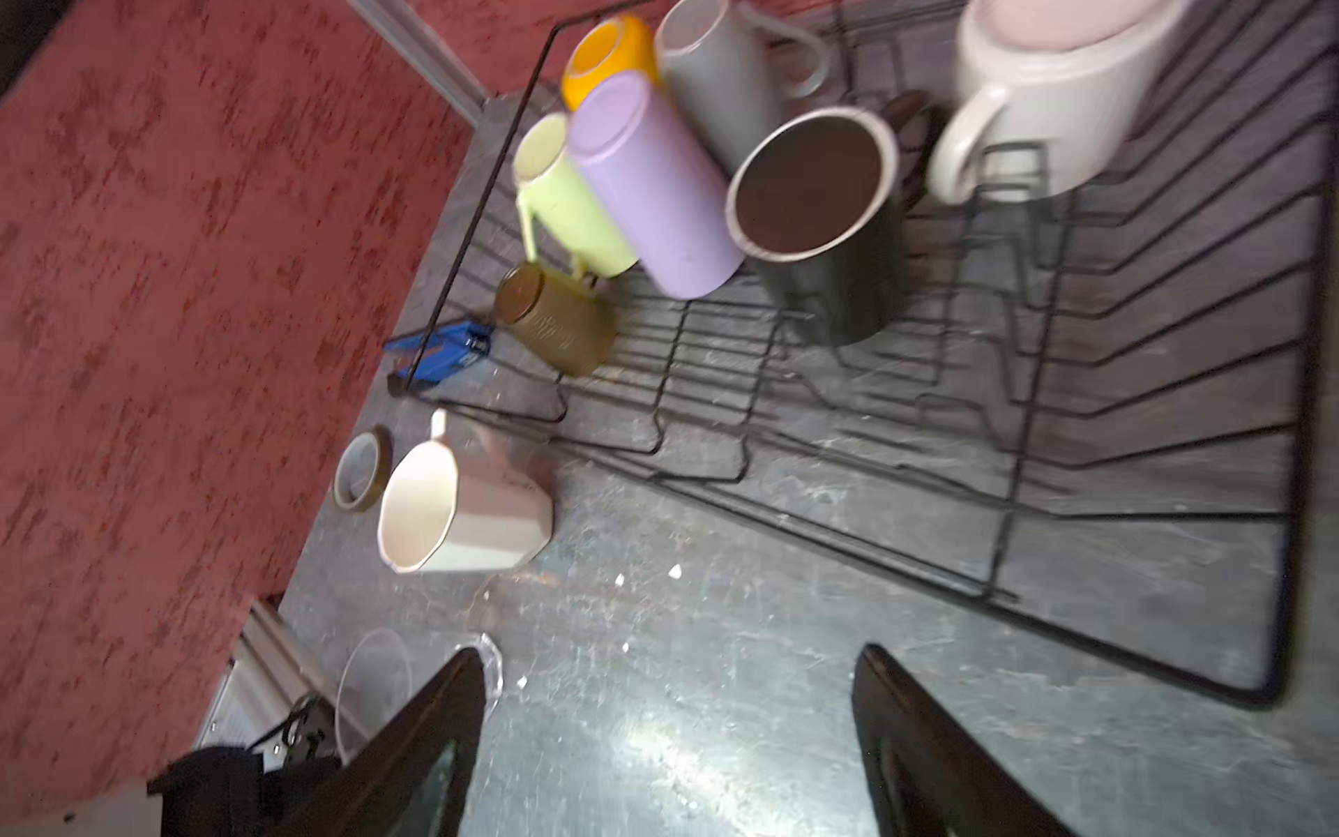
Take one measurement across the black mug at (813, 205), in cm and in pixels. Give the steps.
True span ≈ 8.6 cm
Opposite edges: (729, 187), (901, 225)
Apparent span = √((901 - 729)² + (225 - 187)²) = 176 px
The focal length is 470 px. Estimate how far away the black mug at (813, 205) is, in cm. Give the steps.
Depth = focal length · true span / apparent span = 470 · 8.6 / 176 = 23.0 cm
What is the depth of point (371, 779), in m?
0.064
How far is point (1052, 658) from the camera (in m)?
0.230
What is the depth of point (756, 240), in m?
0.233
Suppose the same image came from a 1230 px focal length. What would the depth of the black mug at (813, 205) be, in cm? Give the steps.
Depth = focal length · true span / apparent span = 1230 · 8.6 / 176 = 60.1 cm
